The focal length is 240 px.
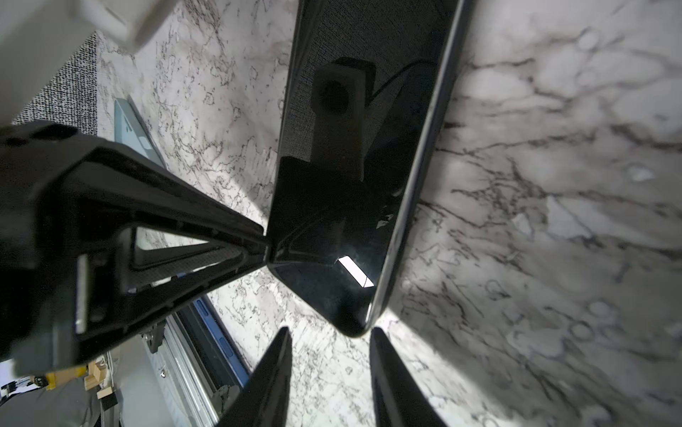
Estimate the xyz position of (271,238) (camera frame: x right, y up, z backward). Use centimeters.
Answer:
(-3.4, -1.7, -13.3)

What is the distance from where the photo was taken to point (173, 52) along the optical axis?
212mm

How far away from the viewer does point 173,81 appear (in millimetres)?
218

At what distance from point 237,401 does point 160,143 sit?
27.0 cm

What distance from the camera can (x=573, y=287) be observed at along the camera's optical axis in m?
0.071

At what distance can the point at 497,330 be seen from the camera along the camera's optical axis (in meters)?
0.083

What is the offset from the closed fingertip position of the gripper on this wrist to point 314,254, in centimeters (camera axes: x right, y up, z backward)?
(-0.8, 2.7, -2.7)

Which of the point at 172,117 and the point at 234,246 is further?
the point at 172,117

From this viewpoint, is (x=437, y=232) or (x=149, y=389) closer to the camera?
(x=437, y=232)

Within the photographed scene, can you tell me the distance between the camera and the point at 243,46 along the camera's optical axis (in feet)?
0.499

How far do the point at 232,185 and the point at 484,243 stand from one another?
16.0cm

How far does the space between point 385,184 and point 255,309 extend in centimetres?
13.6

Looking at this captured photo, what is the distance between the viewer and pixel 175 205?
9.7cm

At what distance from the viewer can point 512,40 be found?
73 mm

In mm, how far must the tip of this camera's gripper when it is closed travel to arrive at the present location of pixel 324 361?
54

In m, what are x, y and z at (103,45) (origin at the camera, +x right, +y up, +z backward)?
(-0.332, 0.218, -0.346)

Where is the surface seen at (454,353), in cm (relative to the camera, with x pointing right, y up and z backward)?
(4.8, -5.4, -9.3)

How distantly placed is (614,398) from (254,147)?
180 millimetres

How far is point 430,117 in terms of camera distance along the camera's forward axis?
8.4 centimetres

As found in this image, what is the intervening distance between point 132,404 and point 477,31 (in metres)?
0.729

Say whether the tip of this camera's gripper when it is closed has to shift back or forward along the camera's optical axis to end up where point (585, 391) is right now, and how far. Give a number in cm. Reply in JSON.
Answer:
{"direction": "back", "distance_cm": 2.3}

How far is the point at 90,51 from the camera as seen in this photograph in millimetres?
407

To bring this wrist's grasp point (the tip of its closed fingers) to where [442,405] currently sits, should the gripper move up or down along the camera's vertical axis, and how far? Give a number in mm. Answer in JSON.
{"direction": "down", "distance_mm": 26}

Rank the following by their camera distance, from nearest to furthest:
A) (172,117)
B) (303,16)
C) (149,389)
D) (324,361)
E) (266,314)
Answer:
1. (303,16)
2. (324,361)
3. (266,314)
4. (172,117)
5. (149,389)

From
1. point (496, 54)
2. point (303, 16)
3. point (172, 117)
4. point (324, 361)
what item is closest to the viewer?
point (496, 54)

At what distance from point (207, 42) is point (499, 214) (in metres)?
0.213

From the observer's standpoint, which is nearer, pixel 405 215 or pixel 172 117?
pixel 405 215
